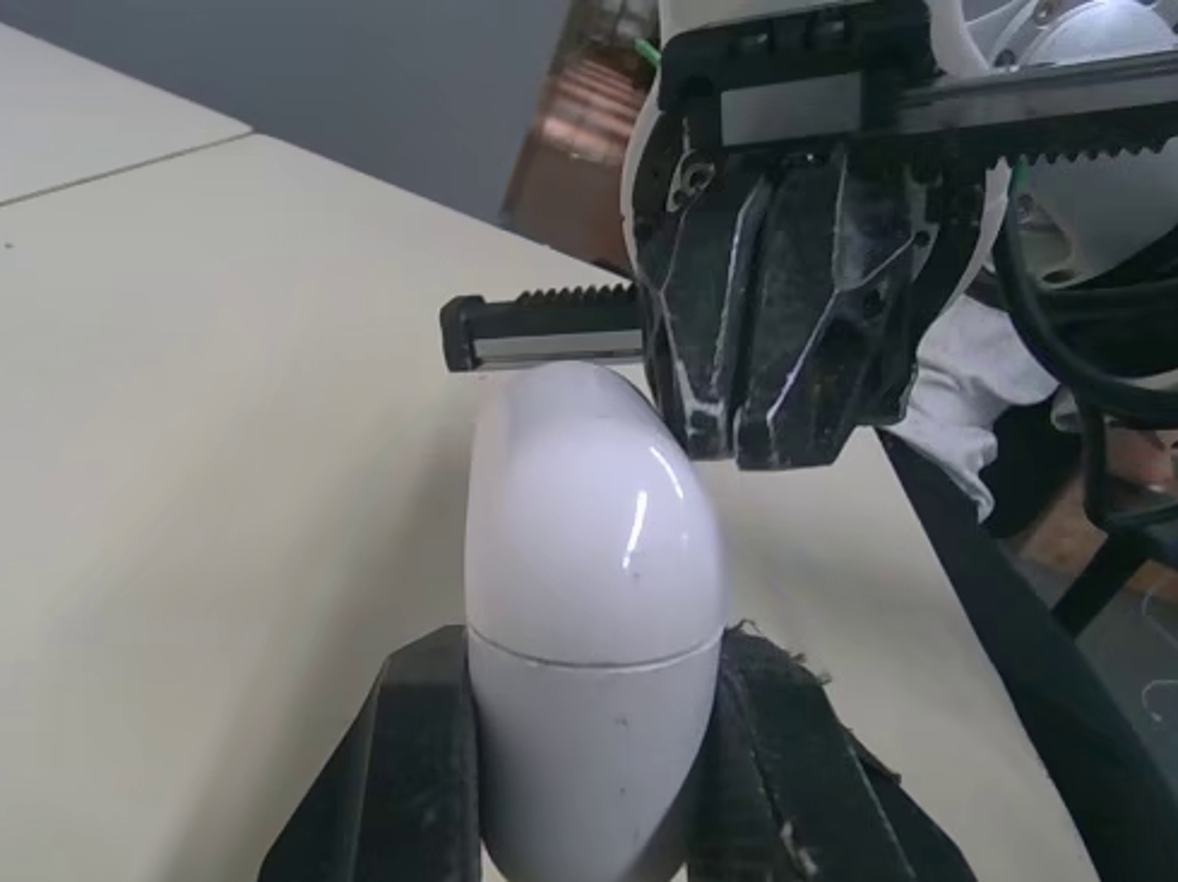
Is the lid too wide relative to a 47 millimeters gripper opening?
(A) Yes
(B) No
B
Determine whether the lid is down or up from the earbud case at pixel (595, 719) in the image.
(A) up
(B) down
A
